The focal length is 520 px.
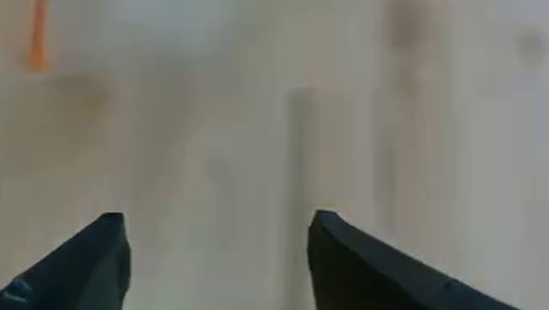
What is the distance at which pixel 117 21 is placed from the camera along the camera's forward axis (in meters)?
0.260

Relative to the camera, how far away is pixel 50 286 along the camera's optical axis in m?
0.067

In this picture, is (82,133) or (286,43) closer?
(82,133)

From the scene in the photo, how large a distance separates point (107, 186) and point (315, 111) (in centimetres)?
10.6

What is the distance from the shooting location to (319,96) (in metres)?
0.264

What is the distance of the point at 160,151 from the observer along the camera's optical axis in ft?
0.780

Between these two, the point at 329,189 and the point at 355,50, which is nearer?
the point at 329,189

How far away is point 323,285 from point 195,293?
0.422ft

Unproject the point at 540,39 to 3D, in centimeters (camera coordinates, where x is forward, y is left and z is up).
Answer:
(30.2, -13.7, 6.1)

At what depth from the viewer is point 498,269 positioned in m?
0.247

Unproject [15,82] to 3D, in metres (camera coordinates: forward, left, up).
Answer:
(0.236, 0.126, 0.036)

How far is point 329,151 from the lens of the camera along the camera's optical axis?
0.254 meters

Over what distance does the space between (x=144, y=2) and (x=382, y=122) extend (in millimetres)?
136

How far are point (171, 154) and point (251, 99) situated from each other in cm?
4.9

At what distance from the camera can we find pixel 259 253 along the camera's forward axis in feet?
0.751

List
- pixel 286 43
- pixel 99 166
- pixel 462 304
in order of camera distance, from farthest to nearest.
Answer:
pixel 286 43, pixel 99 166, pixel 462 304

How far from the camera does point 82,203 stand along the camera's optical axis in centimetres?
22.1

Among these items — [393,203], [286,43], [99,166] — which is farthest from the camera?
[286,43]

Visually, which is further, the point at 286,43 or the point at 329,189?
the point at 286,43

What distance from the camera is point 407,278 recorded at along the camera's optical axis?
0.266ft

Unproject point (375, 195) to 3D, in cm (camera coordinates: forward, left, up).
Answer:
(25.0, -4.5, -1.8)

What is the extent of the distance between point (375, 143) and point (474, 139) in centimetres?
4.9

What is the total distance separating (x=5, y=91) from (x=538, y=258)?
0.841ft
